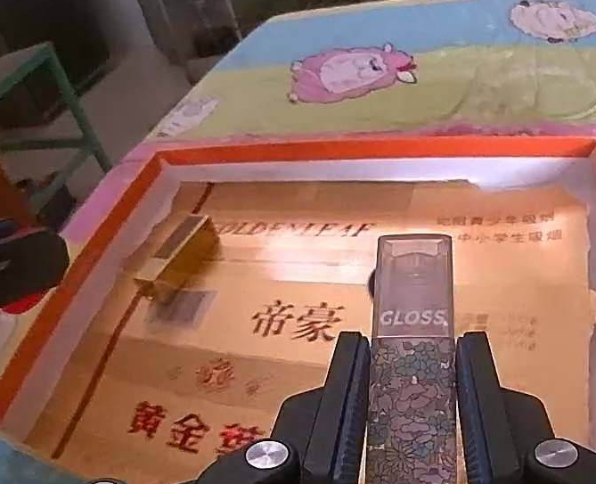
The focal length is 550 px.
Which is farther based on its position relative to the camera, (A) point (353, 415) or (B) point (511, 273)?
(B) point (511, 273)

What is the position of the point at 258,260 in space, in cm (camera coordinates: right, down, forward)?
(-2.3, 1.1, 32.0)

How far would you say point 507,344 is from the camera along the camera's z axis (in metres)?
0.224

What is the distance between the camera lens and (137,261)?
358 millimetres

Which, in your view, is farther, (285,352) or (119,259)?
(119,259)

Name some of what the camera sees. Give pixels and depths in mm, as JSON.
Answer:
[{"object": "flat floral-patterned GLOSS case", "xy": [412, 398], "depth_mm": 119}, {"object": "gold bottle", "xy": [178, 260], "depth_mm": 320}]

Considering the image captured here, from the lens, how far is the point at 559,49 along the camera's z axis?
40.7 cm

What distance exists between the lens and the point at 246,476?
0.247 feet

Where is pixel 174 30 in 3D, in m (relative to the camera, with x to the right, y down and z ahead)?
(-0.545, -0.855, 2.138)

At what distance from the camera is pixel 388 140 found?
0.316 metres

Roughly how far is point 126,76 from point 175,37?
1.794 feet

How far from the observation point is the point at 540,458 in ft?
0.236

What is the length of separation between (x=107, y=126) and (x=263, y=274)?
2124 millimetres

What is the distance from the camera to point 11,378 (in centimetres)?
27.8

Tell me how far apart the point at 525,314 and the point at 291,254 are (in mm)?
136

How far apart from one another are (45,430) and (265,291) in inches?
6.06

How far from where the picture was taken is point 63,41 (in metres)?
2.521

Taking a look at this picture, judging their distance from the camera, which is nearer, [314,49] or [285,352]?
[285,352]
